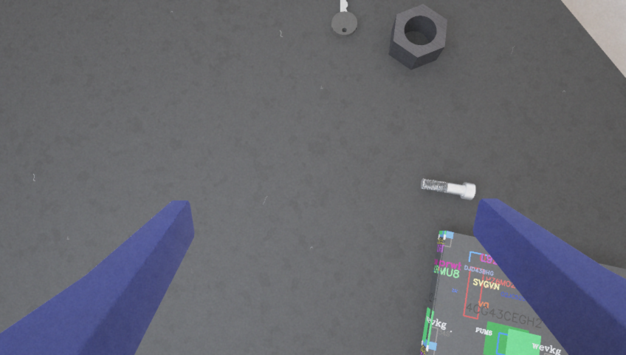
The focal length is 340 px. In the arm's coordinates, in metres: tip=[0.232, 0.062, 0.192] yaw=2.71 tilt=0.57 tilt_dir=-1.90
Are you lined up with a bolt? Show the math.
Bolt: at (450, 188)
Spot straight below the gripper: (331, 224)
Offset right in the image ≈ 0.087 m
Offset up in the image ≈ 0.025 m
Image right, in the arm's axes = (cos(yaw), sin(yaw)) = (cos(2.71), sin(2.71)) = (-0.908, 0.418)
Image up, in the arm's axes = (-sin(yaw), cos(yaw)) = (-0.418, -0.908)
Move = offset right × image right + offset up × image up = 0.087 × (-0.908, 0.418) + 0.025 × (-0.418, -0.908) = (-0.089, 0.014) m
New position = tip + move = (0.232, 0.062) + (-0.089, 0.014) = (0.143, 0.076) m
Distance to move = √((-0.089)² + 0.014²) = 0.090 m
Lined up (within 0.02 m)? 0.090 ≥ 0.02, so no
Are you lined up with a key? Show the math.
Key: at (344, 21)
Spot straight below the gripper: (331, 224)
Offset right in the image ≈ 0.013 m
Offset up in the image ≈ 0.165 m
Image right, in the arm's axes = (cos(yaw), sin(yaw)) = (cos(2.71), sin(2.71)) = (-0.908, 0.418)
Image up, in the arm's axes = (-sin(yaw), cos(yaw)) = (-0.418, -0.908)
Move = offset right × image right + offset up × image up = 0.013 × (-0.908, 0.418) + 0.165 × (-0.418, -0.908) = (-0.081, -0.144) m
New position = tip + move = (0.232, 0.062) + (-0.081, -0.144) = (0.151, -0.082) m
Distance to move = √((-0.081)² + (-0.144)²) = 0.165 m
Lined up (within 0.02 m)? 0.165 ≥ 0.02, so no
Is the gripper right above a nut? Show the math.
Nut: at (424, 26)
Spot straight below the gripper: (331, 224)
Offset right in the image ≈ 0.077 m
Offset up in the image ≈ 0.154 m
Image right, in the arm's axes = (cos(yaw), sin(yaw)) = (cos(2.71), sin(2.71)) = (-0.908, 0.418)
Image up, in the arm's axes = (-sin(yaw), cos(yaw)) = (-0.418, -0.908)
Move = offset right × image right + offset up × image up = 0.077 × (-0.908, 0.418) + 0.154 × (-0.418, -0.908) = (-0.134, -0.108) m
New position = tip + move = (0.232, 0.062) + (-0.134, -0.108) = (0.098, -0.046) m
Distance to move = √((-0.134)² + (-0.108)²) = 0.172 m
Lined up (within 0.02 m)? 0.172 ≥ 0.02, so no
